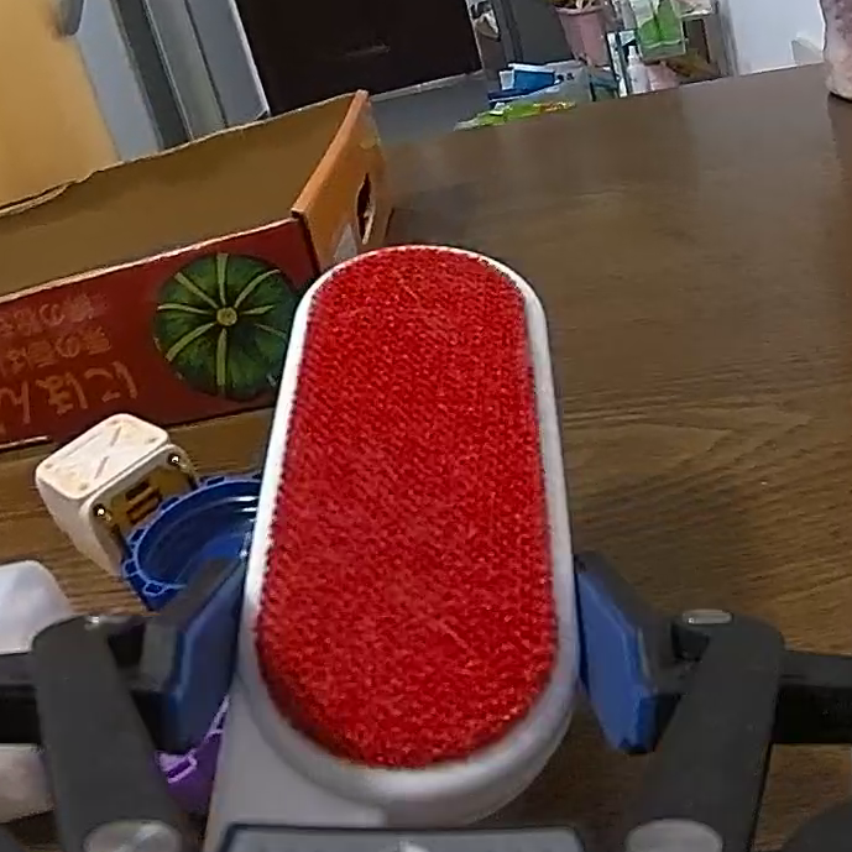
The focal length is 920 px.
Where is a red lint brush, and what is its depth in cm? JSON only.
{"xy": [408, 618], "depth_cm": 12.2}
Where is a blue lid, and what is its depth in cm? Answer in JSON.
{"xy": [209, 523], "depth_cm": 26.7}
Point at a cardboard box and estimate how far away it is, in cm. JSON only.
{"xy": [141, 288], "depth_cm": 32.6}
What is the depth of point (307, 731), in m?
0.111
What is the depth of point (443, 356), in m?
0.162
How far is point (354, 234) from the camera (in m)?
0.391
